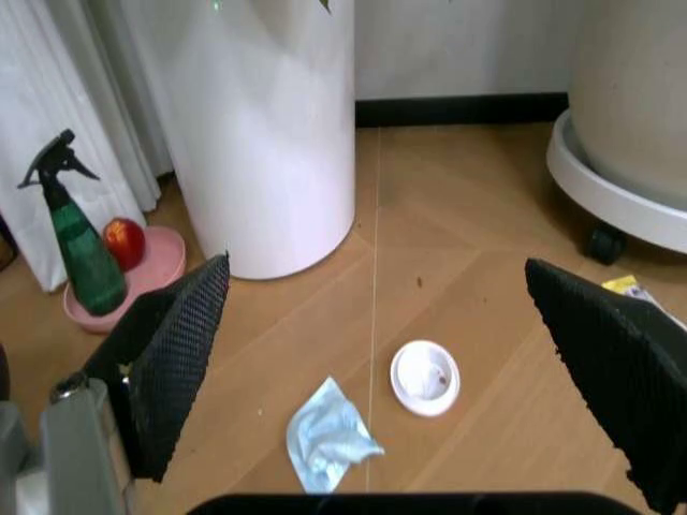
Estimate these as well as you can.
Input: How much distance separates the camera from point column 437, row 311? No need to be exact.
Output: 0.66 m.
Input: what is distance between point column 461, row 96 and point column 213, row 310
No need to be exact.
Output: 1.08 m.
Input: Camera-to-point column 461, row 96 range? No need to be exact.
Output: 1.04 m.
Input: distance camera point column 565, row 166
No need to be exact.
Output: 0.71 m.
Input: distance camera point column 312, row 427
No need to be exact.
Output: 0.52 m.
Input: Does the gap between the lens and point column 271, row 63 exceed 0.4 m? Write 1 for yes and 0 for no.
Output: 1
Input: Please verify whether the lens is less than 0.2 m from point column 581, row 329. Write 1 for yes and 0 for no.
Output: 1
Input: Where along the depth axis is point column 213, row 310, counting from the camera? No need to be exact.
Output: 0.11 m.
